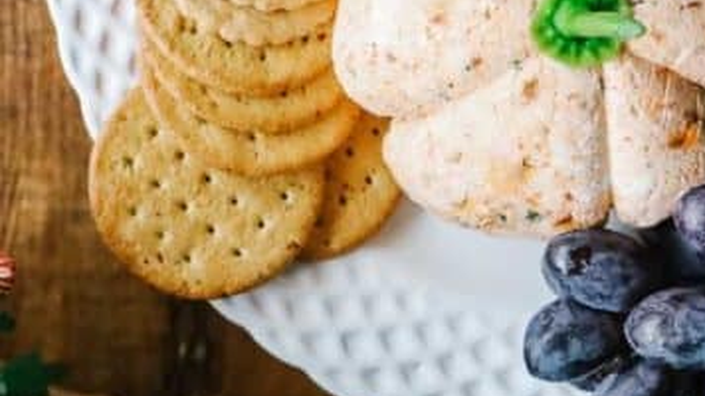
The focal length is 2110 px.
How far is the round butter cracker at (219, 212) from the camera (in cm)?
50.2
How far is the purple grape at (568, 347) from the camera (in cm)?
45.6
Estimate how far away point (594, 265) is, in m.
0.457
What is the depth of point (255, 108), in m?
0.496
